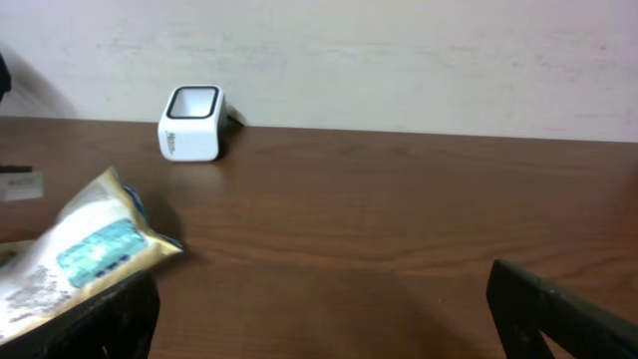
What distance separates the spot at x=398, y=223 from the camera? Round it.
0.37 m.
i need the depth for the spot at x=399, y=193
Round it.
0.42 m.
Estimate the distance that separates the spot at x=323, y=343 and the spot at x=399, y=193. Round it.
0.23 m.
